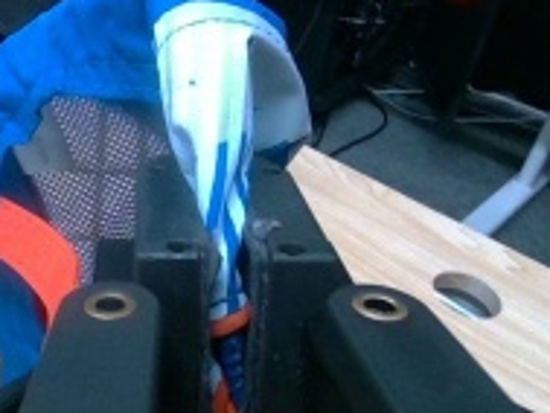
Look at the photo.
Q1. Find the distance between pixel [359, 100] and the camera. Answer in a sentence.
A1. The estimated depth of pixel [359, 100] from the camera is 212.7 cm.

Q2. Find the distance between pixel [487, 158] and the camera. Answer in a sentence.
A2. The estimated depth of pixel [487, 158] from the camera is 196.0 cm.

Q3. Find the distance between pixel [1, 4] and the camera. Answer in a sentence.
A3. The estimated depth of pixel [1, 4] from the camera is 20.1 cm.

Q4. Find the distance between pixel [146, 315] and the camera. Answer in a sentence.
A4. The estimated depth of pixel [146, 315] from the camera is 6.9 cm.

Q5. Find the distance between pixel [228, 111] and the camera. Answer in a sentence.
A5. The estimated depth of pixel [228, 111] from the camera is 9.8 cm.

